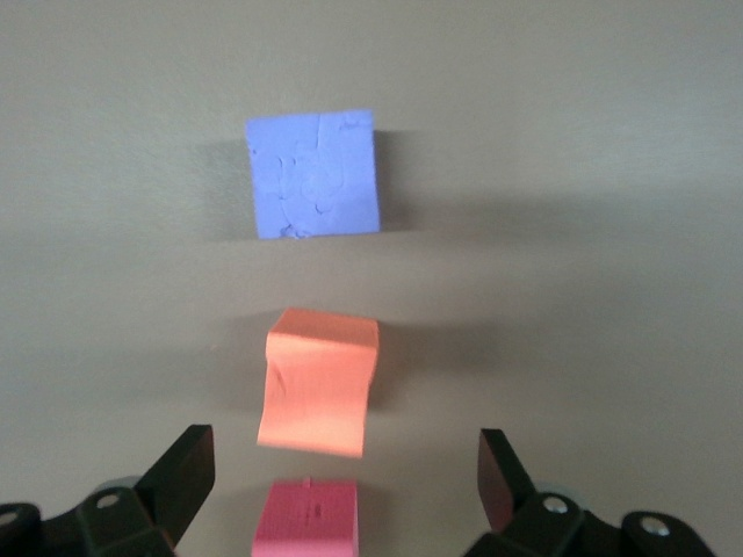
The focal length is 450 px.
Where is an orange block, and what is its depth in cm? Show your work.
Position in the image: (317, 378)
Opposite edges: (265, 375), (369, 388)
Apparent size = √((369 - 265)² + (388 - 375)²) = 105 px
True size ≈ 5.6 cm
Depth = focal length · true size / apparent size = 450 · 5.6 / 105 = 24.0 cm
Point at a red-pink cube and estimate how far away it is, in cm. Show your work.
Position in the image: (305, 522)
Opposite edges: (260, 517), (356, 517)
Apparent size = 356 - 260 = 96 px
True size ≈ 6.1 cm
Depth = focal length · true size / apparent size = 450 · 6.1 / 96 = 28.6 cm
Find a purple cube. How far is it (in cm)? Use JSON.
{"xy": [314, 174], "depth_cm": 22.1}
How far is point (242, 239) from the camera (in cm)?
28.4
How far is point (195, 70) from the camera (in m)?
0.264
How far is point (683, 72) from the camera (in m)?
0.268
